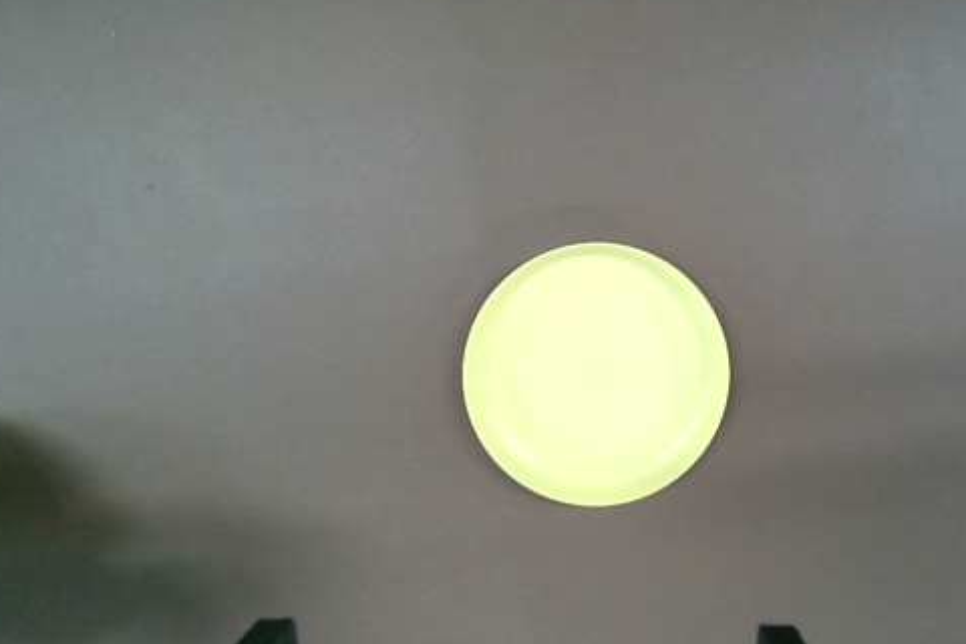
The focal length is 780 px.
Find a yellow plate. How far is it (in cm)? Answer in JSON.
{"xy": [596, 353], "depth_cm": 54.7}
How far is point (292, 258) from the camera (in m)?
0.539
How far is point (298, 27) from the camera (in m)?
0.519
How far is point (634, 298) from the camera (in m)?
0.541
